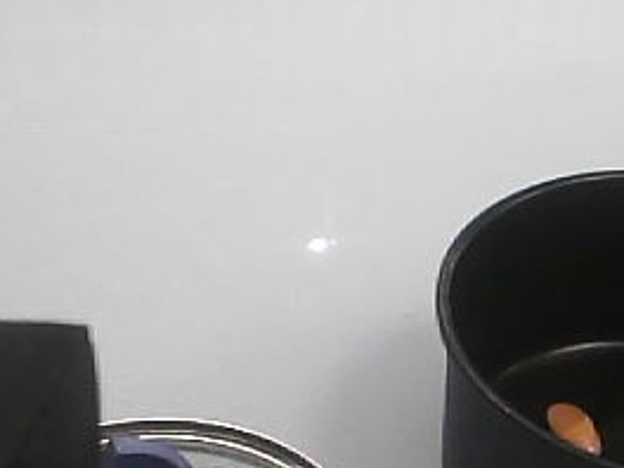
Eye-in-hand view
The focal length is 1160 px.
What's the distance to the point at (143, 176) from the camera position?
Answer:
24.3 in.
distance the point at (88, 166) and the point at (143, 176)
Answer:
About 1.2 in, straight-line.
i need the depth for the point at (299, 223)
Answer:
I'd estimate 22.7 in.
